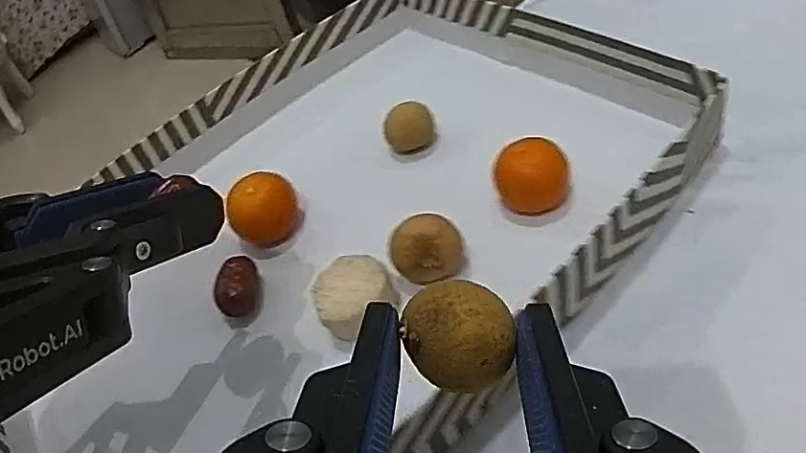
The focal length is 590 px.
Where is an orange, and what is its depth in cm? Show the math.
Pixel: (529, 169)
Endpoints: (516, 141), (548, 210)
Size in pixels = √((548 - 516)² + (210 - 141)²) = 76 px
Real size ≈ 3.1 cm
Distance from the camera = focal length × real size / size in pixels = 590 × 3.1 / 76 = 24.1 cm
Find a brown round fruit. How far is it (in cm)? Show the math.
Pixel: (460, 329)
Endpoints: (458, 280), (458, 391)
Size in pixels = 391 - 280 = 111 px
Real size ≈ 2.3 cm
Distance from the camera = focal length × real size / size in pixels = 590 × 2.3 / 111 = 12.2 cm
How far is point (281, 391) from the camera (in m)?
0.207
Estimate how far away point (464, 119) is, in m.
0.304
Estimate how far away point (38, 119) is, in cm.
231.0
